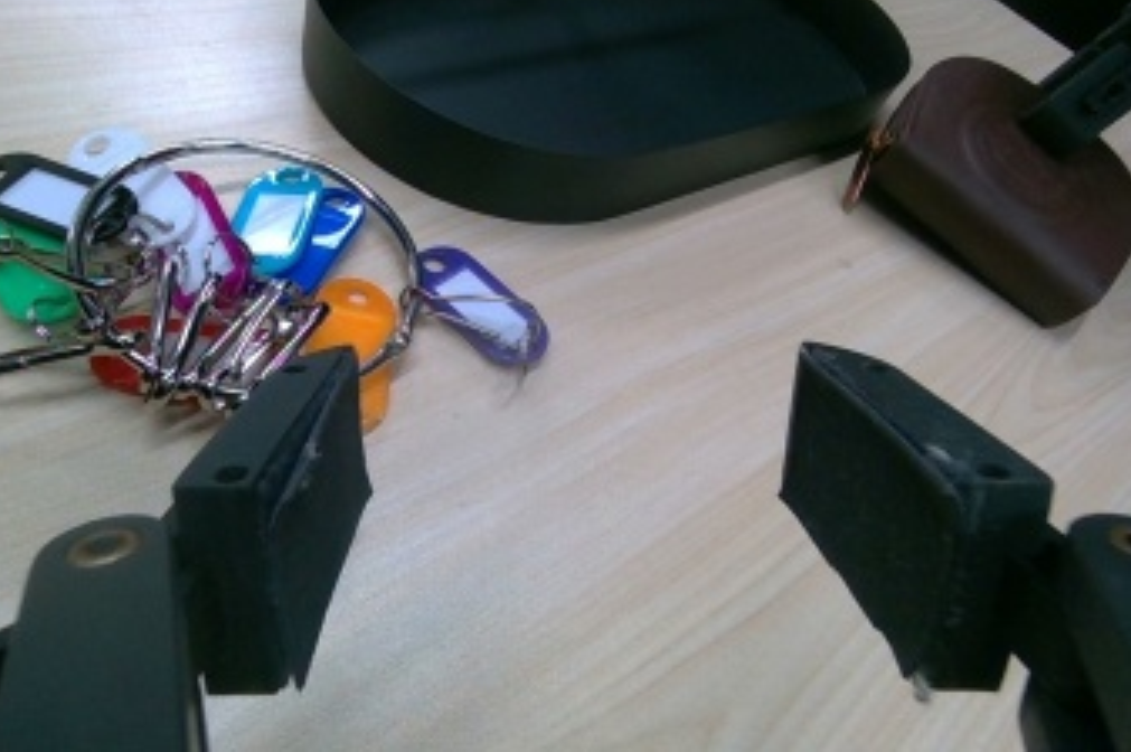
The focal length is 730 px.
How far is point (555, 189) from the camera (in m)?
0.229
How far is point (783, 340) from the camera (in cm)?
24.0
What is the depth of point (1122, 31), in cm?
29.5
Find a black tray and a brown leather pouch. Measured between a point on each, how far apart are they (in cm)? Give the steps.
Black tray: pixel (562, 82), depth ≈ 29.3 cm
Brown leather pouch: pixel (1031, 216), depth ≈ 28.1 cm
Difference in the image plane ≈ 19.1 cm
Depth difference = 29.3 - 28.1 = 1.2 cm
Distance = sqrt(difference in the image plane^2 + depth difference^2) = sqrt(19.1^2 + 1.2^2) = 19.1 cm
